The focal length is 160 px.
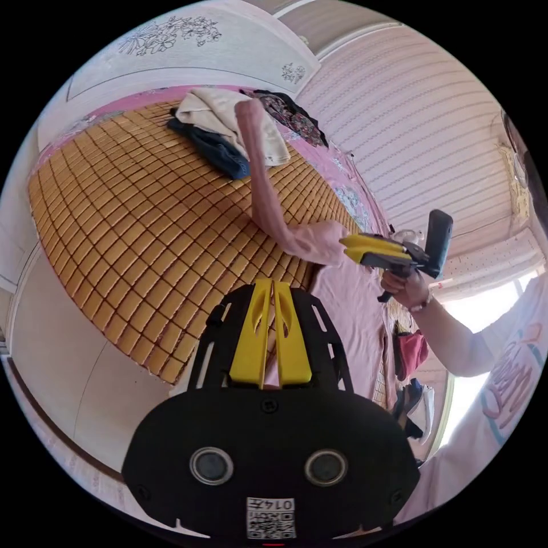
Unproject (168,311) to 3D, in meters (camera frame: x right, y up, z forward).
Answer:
(-0.175, -0.051, 0.223)

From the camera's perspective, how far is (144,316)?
198mm

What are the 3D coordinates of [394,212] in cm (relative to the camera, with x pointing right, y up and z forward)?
(160.5, 92.4, 171.8)

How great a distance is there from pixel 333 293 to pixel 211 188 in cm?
44.4

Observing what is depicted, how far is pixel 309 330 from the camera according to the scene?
0.267ft

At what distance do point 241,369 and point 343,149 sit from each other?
89.33 inches

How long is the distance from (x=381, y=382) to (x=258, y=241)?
89.4 cm

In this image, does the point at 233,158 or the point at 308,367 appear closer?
the point at 308,367

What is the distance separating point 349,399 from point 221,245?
1.035 feet

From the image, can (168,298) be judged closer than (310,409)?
No

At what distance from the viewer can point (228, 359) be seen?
0.066m

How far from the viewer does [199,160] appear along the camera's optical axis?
1.039 ft

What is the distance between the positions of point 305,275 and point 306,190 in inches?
14.61

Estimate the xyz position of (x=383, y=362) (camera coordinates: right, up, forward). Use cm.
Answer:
(56.2, -43.5, 67.0)

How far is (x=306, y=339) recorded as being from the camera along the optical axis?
0.253 feet

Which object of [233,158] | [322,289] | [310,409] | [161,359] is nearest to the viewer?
[310,409]

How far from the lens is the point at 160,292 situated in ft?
0.728

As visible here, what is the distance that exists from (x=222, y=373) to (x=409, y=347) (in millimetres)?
1168

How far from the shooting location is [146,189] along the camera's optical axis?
230mm

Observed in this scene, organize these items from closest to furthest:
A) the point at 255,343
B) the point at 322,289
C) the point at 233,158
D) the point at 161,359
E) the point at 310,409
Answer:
the point at 310,409 → the point at 255,343 → the point at 161,359 → the point at 233,158 → the point at 322,289

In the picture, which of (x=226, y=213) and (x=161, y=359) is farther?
(x=226, y=213)

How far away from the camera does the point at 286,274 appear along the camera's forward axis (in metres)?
0.389

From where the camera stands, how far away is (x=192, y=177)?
11.73 inches
